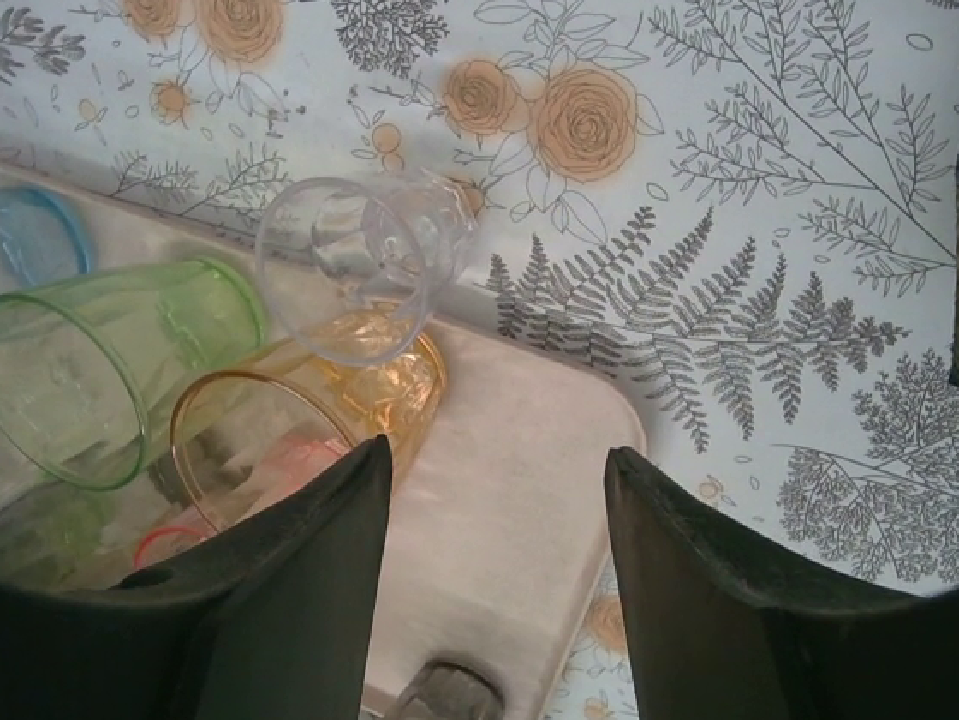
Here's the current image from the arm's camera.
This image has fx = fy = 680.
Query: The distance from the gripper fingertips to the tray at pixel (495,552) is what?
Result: About 20.2 centimetres from the tray.
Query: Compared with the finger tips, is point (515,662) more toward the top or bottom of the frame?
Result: Point (515,662) is closer to the bottom edge than the finger tips.
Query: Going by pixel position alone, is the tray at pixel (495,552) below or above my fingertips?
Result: The tray at pixel (495,552) appears below the fingertips in the image.
